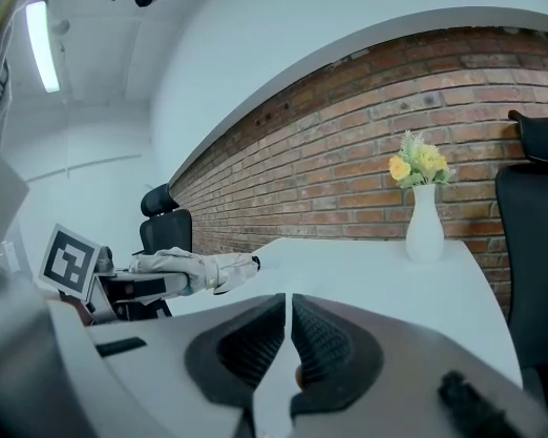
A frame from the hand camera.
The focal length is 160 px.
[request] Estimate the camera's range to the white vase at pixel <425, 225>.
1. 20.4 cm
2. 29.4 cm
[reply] 2
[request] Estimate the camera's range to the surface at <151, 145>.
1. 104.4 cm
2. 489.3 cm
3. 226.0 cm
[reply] 3
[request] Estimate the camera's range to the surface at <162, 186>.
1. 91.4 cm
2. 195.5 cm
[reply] 1
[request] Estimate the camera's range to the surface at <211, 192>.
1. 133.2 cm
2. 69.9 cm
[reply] 1
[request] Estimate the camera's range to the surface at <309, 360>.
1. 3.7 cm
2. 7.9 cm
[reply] 2
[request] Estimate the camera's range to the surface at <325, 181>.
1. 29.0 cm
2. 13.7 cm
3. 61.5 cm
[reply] 3
